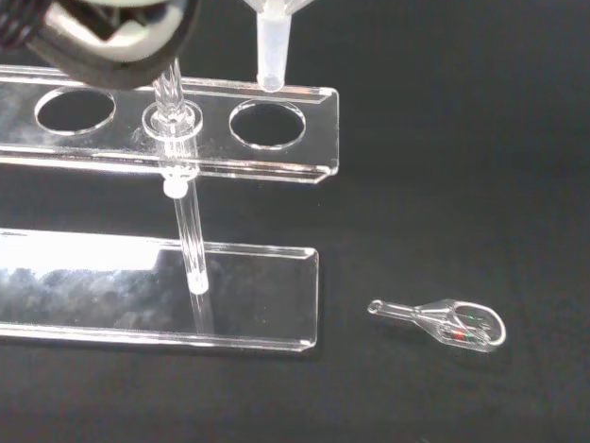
Question: What distance separates the spot at pixel (x=450, y=419) from the camera? Use a full sentence.
Answer: The image puts the spot at pixel (x=450, y=419) at a depth of 42.2 cm.

Question: How far do you reckon the spot at pixel (x=230, y=207) is from the spot at pixel (x=68, y=222)? Use a full sentence.
Answer: Measured in 3D, the distance from the spot at pixel (x=230, y=207) to the spot at pixel (x=68, y=222) is 14.6 cm.

Question: Range to the spot at pixel (x=230, y=207)? Use a full sentence.
Answer: The distance from the camera to the spot at pixel (x=230, y=207) is 54.4 cm.

Question: How much depth separates the spot at pixel (x=371, y=373) from the spot at pixel (x=456, y=73)? Use a full sentence.
Answer: Along the optical axis, the spot at pixel (x=456, y=73) is offset behind the spot at pixel (x=371, y=373) by 25.4 cm.

Question: Tell which is farther away: the spot at pixel (x=531, y=399) or the spot at pixel (x=68, y=222). Use a full sentence.
Answer: For the spot at pixel (x=531, y=399) versus the spot at pixel (x=68, y=222), the deeper object is the spot at pixel (x=68, y=222).

Question: What's the depth to the spot at pixel (x=346, y=135)? Use a full sentence.
Answer: Along the camera's viewing axis, the spot at pixel (x=346, y=135) is 61.7 cm out.

